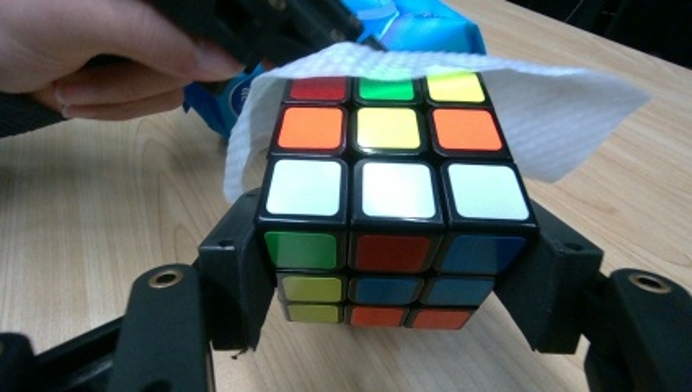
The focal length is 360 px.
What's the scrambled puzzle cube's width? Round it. 6cm
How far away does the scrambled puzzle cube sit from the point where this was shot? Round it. 7cm
